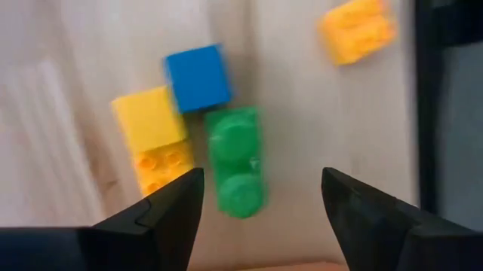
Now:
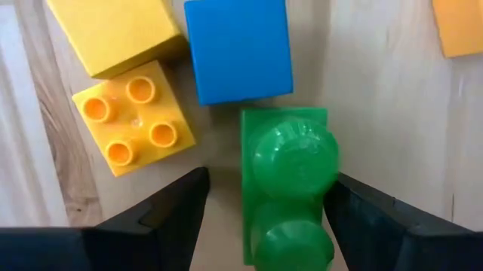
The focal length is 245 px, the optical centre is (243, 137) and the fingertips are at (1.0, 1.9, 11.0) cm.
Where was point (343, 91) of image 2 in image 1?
[272, 93]
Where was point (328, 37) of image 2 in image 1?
[258, 60]
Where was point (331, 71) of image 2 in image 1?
[262, 80]
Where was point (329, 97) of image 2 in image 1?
[263, 97]
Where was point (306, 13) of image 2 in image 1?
[241, 47]
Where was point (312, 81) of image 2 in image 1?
[251, 88]
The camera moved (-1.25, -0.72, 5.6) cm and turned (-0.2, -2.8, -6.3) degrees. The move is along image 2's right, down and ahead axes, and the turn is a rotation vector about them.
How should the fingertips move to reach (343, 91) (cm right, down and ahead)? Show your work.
Same point in image 1: (272, 93)
Lens distortion: small
Corrected for the turn = (272, 93) rotated by (0.2, 2.8, 6.3) degrees = (289, 96)
Parallax in x = 289 − 343 = -54 px
Pixels from centre = 289 − 243 = 46 px
Depth = (focal length × move right − pixels from centre × move ahead) ÷ parallax = (245 × (-1.25) − 46 × 5.6) ÷ (-54) = (-306.25 − 257.6) ÷ (-54) = -563.85 ÷ (-54) = 10.4 cm
Right of the camera = (x − centre x) × depth ÷ focal length = (343 − 243) × 10.4 ÷ 245 = 4.2 cm
Down from the camera = (y − centre y) × depth ÷ focal length = (91 − 137) × 10.4 ÷ 245 = -2.0 cm
From the fingertips = (right, down, depth) − fingertips = (4.2, -2.0, 10.4) − (1.0, 1.9, 11.0) = (3.2, -3.9, -0.6) cm
If I closed now, would that point be between the fingertips? no
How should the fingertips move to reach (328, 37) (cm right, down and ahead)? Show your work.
Same point in image 1: (258, 60)
Lens distortion: small
Corrected for the turn = (258, 60) rotated by (0.2, 2.8, 6.3) degrees = (279, 61)
Parallax in x = 279 − 328 = -49 px
Pixels from centre = 279 − 243 = 36 px
Depth = (focal length × move right − pixels from centre × move ahead) ÷ parallax = (245 × (-1.25) − 36 × 5.6) ÷ (-49) = (-306.25 − 201.6) ÷ (-49) = -507.85 ÷ (-49) = 10.4 cm
Right of the camera = (x − centre x) × depth ÷ focal length = (328 − 243) × 10.4 ÷ 245 = 3.6 cm
Down from the camera = (y − centre y) × depth ÷ focal length = (37 − 137) × 10.4 ÷ 245 = -4.2 cm
From the fingertips = (right, down, depth) − fingertips = (3.6, -4.2, 10.4) − (1.0, 1.9, 11.0) = (2.6, -6.1, -0.6) cm
If I closed now, would that point be between the fingertips? no
